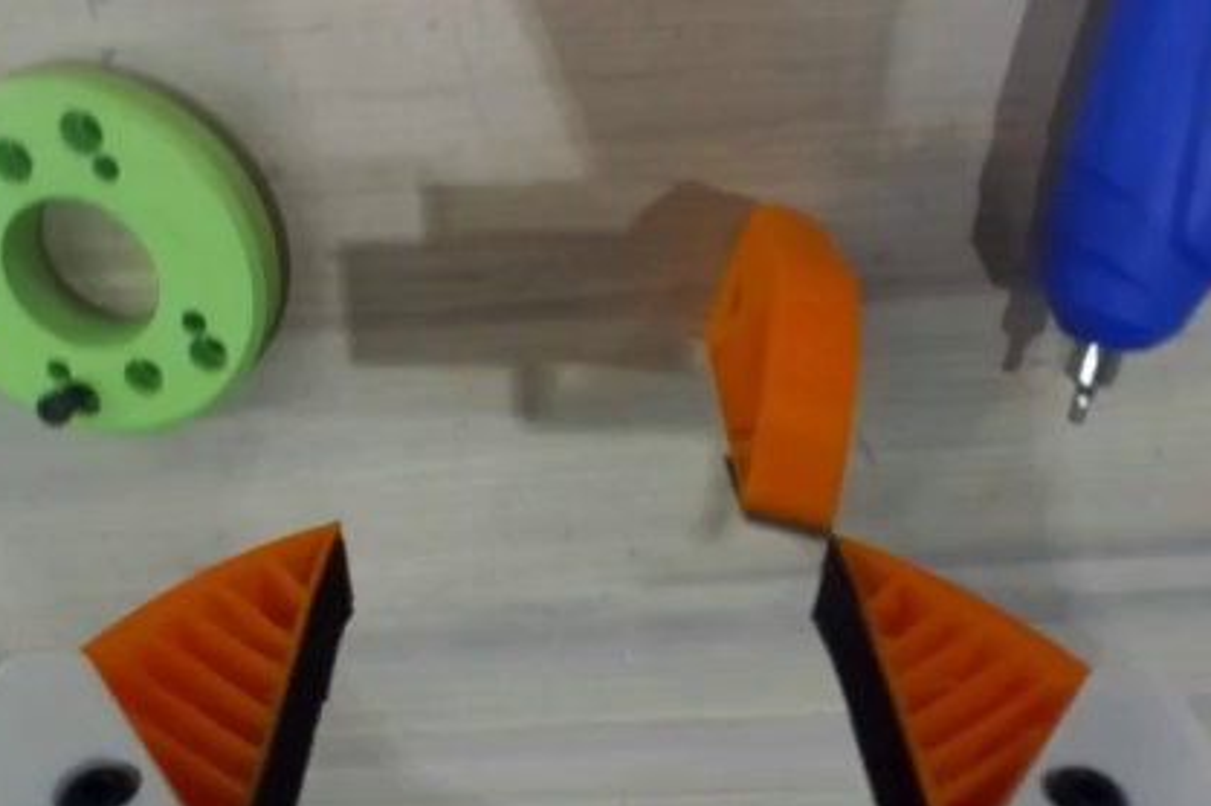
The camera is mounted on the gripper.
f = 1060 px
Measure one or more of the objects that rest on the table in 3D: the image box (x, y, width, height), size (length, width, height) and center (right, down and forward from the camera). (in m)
1. orange plastic part: [704, 206, 156, 325], [0.043, 0.022, 0.090], [0.040, -0.016, 0.249] m

